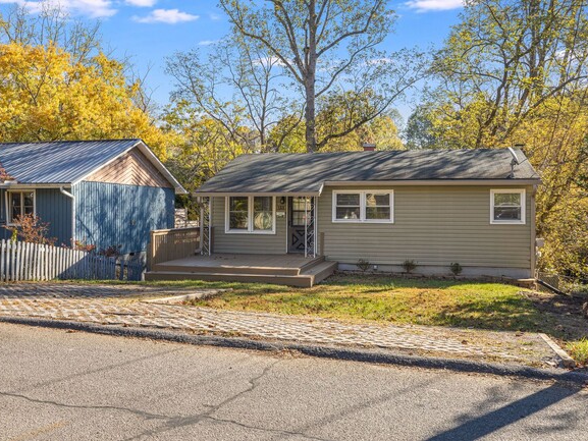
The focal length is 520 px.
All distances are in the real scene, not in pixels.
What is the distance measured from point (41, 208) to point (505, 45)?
22303mm

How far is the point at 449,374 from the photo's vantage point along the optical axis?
17.6ft

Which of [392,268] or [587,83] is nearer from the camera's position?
[392,268]

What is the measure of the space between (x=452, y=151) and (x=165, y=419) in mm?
16517

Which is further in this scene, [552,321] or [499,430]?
[552,321]

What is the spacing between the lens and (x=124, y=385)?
489 centimetres

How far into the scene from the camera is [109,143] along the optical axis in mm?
21574

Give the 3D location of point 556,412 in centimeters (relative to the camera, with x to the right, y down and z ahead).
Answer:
(220, 161, 436)

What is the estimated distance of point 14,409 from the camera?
4217 mm

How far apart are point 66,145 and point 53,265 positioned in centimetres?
993

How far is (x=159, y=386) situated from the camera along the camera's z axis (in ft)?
16.0

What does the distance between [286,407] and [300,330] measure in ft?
8.83

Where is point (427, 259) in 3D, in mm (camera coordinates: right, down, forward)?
(4140, 1202, 16086)

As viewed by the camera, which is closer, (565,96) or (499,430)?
(499,430)

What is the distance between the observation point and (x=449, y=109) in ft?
96.0

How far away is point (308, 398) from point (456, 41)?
26.1 meters

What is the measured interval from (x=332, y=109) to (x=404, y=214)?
14.8 metres

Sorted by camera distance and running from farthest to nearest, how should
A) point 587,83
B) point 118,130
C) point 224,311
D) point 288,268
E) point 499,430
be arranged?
point 118,130 > point 587,83 > point 288,268 > point 224,311 > point 499,430

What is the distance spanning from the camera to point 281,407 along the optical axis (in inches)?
173

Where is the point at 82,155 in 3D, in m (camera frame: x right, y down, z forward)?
(-8.40, -2.58, 20.36)

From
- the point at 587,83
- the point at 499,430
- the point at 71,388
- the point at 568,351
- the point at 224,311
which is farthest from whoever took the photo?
the point at 587,83

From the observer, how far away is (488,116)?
26082mm

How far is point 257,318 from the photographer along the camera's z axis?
806 cm
